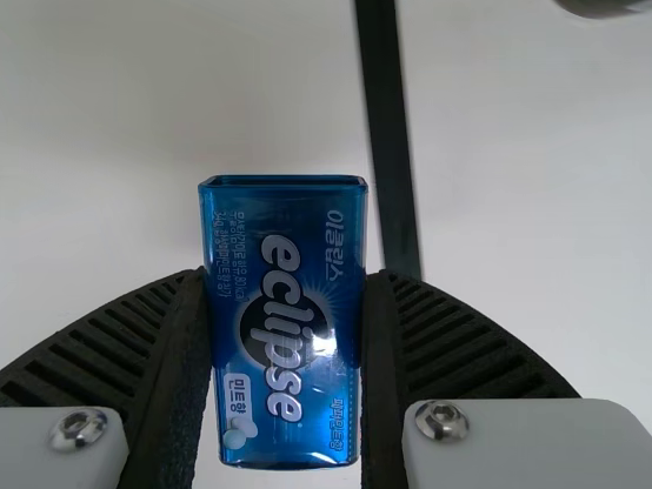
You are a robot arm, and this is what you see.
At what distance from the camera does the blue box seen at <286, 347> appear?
Approximately 0.109 m.
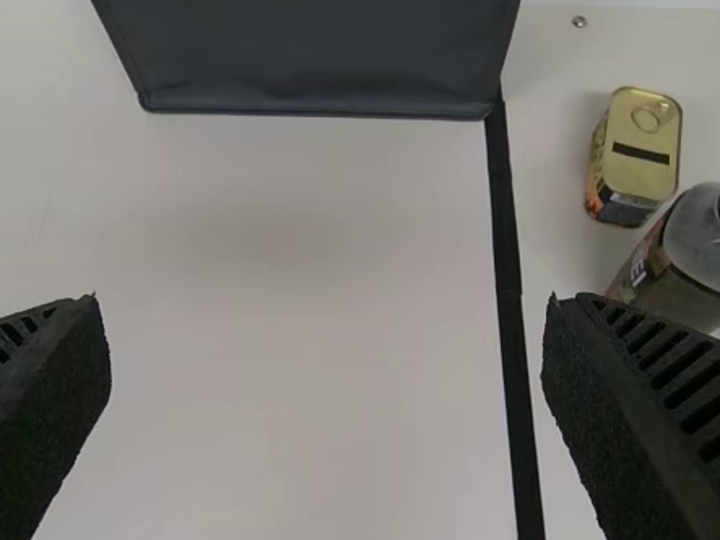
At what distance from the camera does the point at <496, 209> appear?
Approximately 0.506 m.
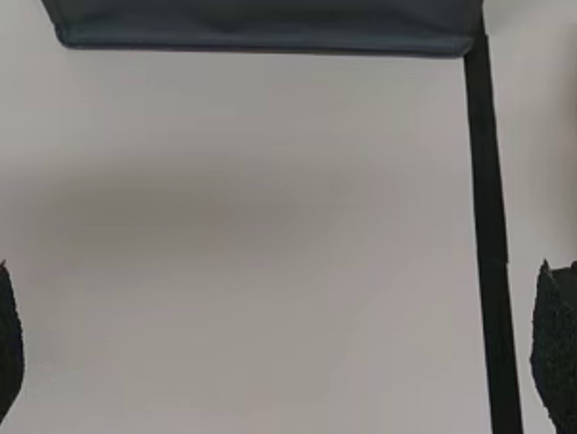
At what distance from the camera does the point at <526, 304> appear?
Approximately 0.458 m.
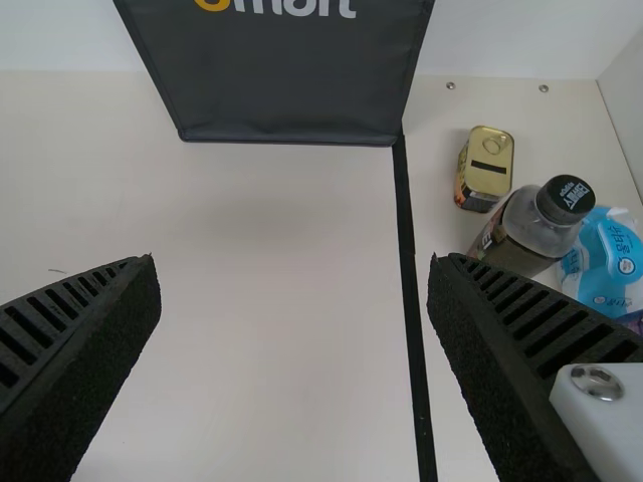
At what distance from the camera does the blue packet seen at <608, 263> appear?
Approximately 0.408 m.
